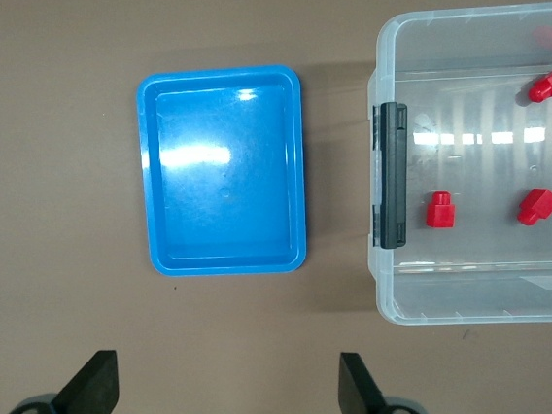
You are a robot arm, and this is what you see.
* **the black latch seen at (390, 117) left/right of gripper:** Right
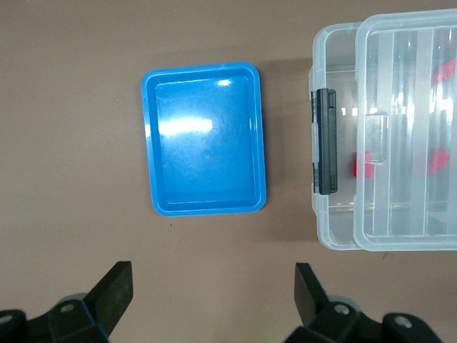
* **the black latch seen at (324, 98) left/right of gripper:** Right
